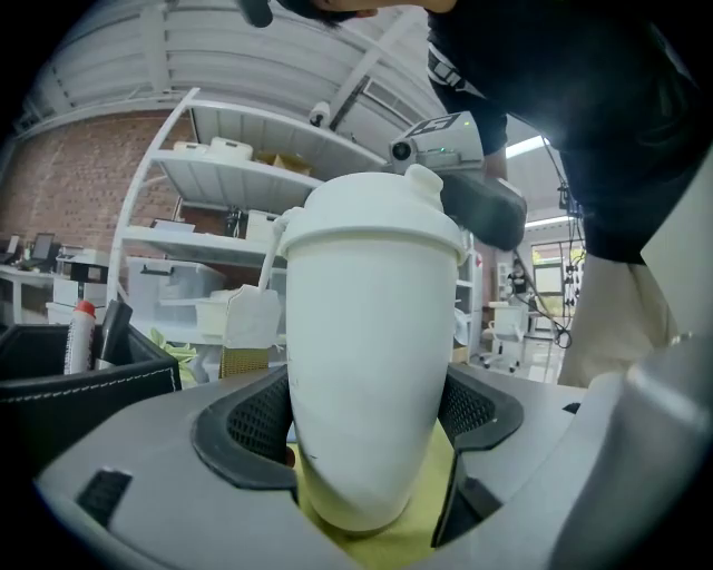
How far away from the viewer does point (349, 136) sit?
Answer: About 154.8 centimetres
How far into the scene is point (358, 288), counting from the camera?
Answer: About 4.9 centimetres
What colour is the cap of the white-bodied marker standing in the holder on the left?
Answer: Red
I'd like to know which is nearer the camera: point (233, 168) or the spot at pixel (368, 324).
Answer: The spot at pixel (368, 324)
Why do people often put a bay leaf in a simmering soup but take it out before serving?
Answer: It adds flavour to the soup but stays tough and unpleasant to chew.
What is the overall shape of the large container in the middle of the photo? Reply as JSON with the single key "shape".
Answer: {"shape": "cylindrical, tapering towards the bottom"}
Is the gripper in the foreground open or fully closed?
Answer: The gripper is open, with its jaws apart.
